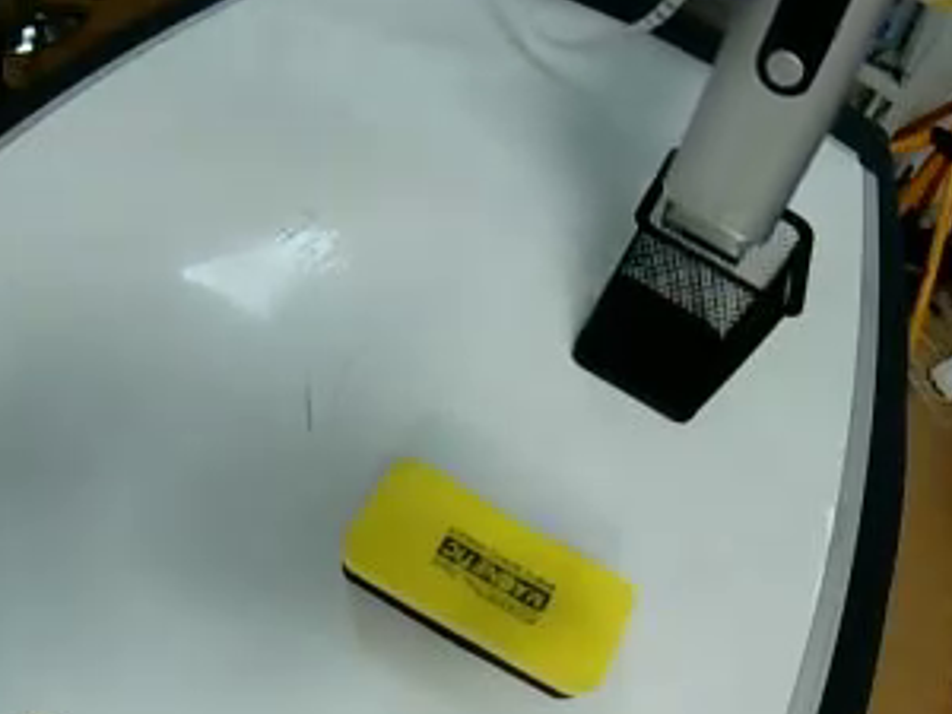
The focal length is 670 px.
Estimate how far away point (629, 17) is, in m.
0.574
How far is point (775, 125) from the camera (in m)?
0.194
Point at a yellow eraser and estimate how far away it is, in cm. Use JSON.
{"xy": [509, 591], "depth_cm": 24.2}
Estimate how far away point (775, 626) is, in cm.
28.0
